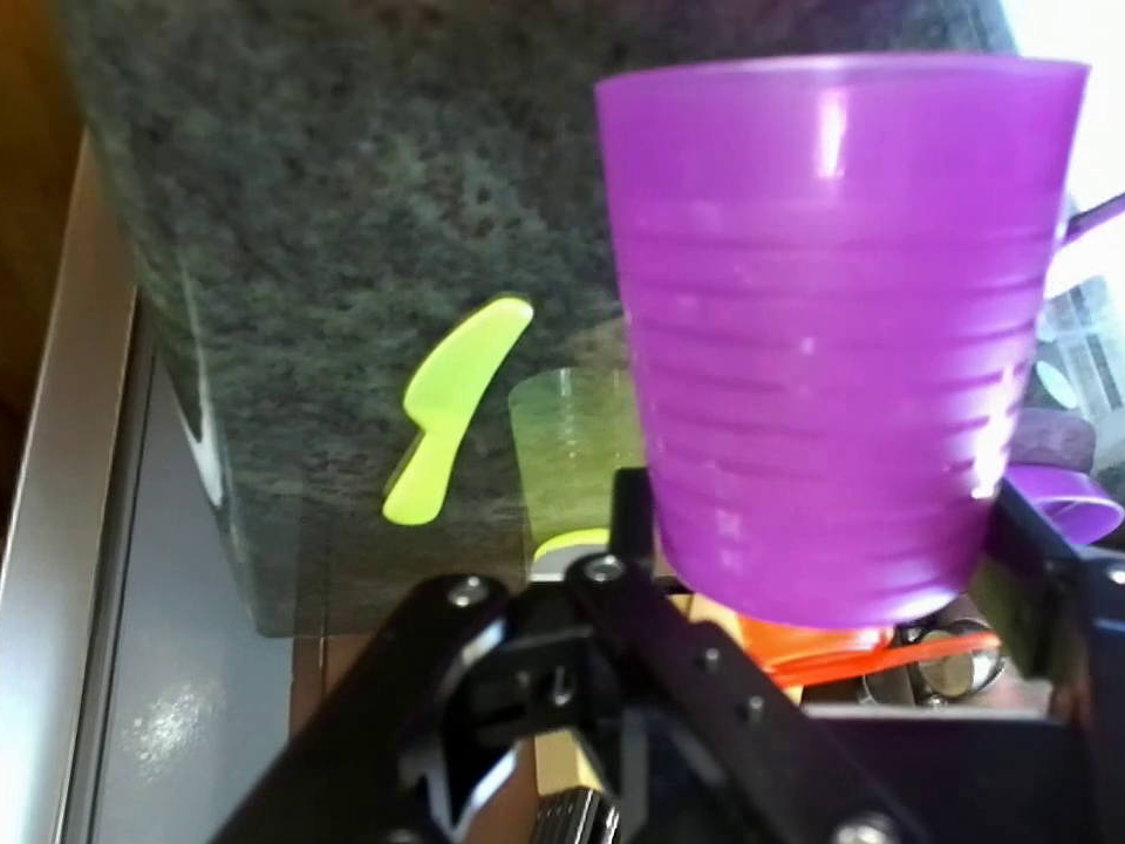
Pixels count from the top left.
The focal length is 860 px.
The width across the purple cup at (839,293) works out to 5.9 centimetres.
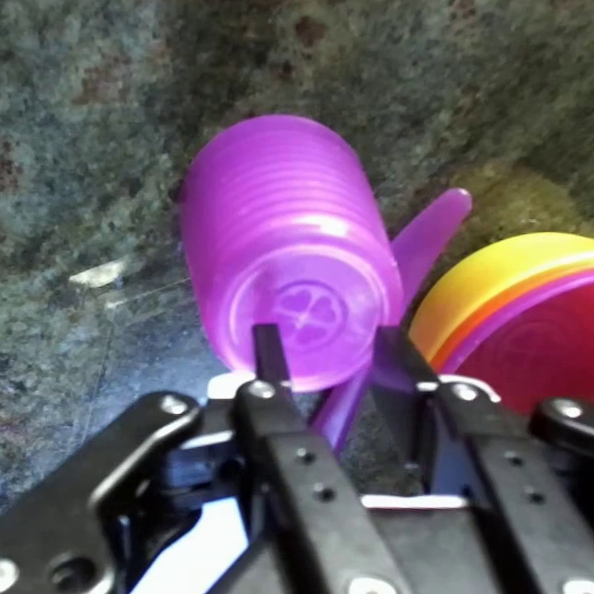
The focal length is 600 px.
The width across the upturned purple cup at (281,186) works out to 5.8 centimetres.
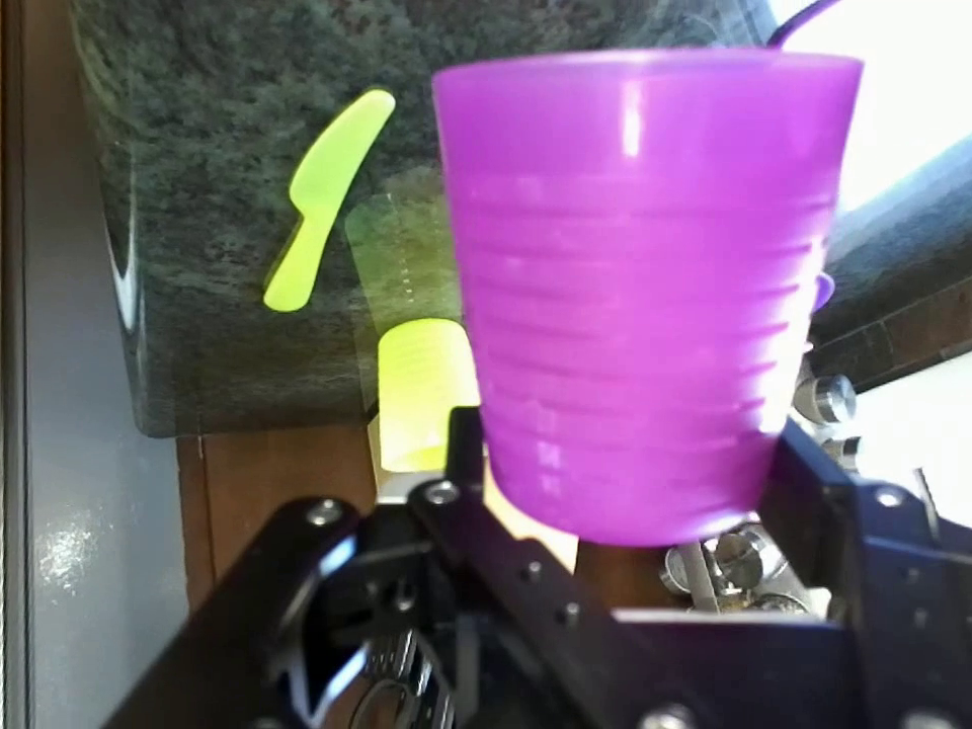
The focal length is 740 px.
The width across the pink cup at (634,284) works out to 6.1 centimetres.
